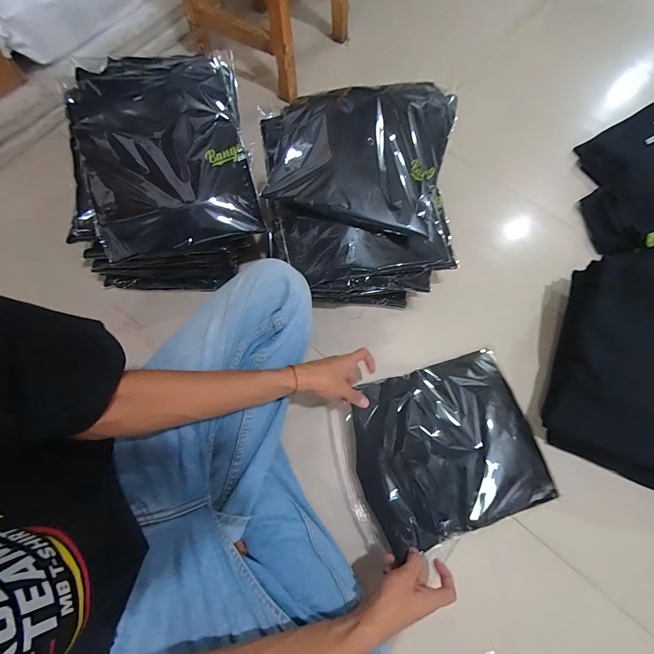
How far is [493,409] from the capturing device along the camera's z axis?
23.94 inches

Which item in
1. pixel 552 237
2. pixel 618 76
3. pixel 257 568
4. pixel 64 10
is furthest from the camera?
pixel 618 76

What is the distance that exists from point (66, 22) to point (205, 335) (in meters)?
1.001

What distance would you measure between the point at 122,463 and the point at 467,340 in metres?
0.613

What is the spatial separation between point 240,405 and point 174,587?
0.233 m

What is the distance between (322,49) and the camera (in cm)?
98.9

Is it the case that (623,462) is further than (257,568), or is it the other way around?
(623,462)

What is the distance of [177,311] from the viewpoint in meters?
0.693

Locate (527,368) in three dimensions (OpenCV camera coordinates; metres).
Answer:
(0.388, 0.080, 0.649)

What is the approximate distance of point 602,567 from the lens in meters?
0.546

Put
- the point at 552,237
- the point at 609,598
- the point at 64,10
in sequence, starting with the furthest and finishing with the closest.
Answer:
the point at 64,10 → the point at 552,237 → the point at 609,598

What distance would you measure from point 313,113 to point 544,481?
73.9 centimetres

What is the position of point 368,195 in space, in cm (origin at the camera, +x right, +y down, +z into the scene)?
(6.6, -21.0, 53.4)

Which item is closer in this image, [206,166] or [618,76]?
[206,166]

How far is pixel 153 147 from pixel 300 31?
673 millimetres

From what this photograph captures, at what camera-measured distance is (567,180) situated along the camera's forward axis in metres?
0.802

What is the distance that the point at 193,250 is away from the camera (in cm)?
61.9

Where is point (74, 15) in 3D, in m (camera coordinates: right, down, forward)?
(-0.638, -0.789, 0.849)

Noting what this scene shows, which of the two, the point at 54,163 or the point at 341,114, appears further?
the point at 54,163

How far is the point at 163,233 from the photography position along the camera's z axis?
1.934 feet

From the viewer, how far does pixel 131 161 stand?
1.969 feet

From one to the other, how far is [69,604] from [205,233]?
0.515 meters

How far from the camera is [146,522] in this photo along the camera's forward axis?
420 mm
